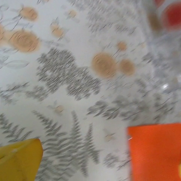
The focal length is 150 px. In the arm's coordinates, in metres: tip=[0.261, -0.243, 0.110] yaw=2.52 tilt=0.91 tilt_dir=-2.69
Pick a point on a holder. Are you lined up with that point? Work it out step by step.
Holder: pixel (158, 151)
Where the gripper would land if it went straight down: (72, 142)
Gap right in the image ≈ 0.114 m
Gap up in the image ≈ -0.014 m
Image right, in the arm's axes = (cos(yaw), sin(yaw)) = (cos(2.52), sin(2.52)) = (-0.813, 0.582)
Image up, in the arm's axes = (-sin(yaw), cos(yaw)) = (-0.582, -0.813)
Move = gap right * image right + gap up * image up = 0.114 * (-0.813, 0.582) + (-0.014) * (-0.582, -0.813) = (-0.085, 0.078) m
Target = tip + move = (0.261, -0.243) + (-0.085, 0.078) = (0.176, -0.165) m
Length of the move = sqrt((-0.085)^2 + 0.078^2) = 0.115 m
Lined up (within 0.02 m)? 0.115 >= 0.02, so no
